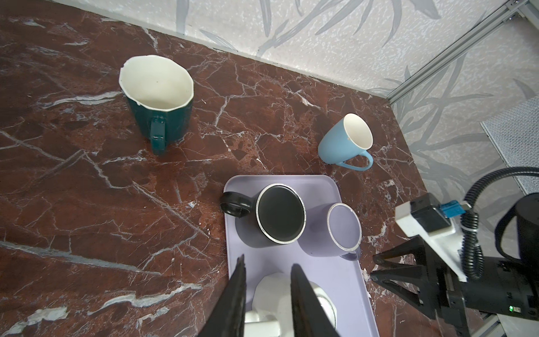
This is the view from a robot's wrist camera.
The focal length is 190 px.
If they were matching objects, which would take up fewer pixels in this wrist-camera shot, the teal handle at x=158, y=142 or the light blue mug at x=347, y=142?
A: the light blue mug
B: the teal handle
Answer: A
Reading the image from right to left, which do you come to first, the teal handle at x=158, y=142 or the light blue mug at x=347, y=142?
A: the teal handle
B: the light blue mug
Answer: B
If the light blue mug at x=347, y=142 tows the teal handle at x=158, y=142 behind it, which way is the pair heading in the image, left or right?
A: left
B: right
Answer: B
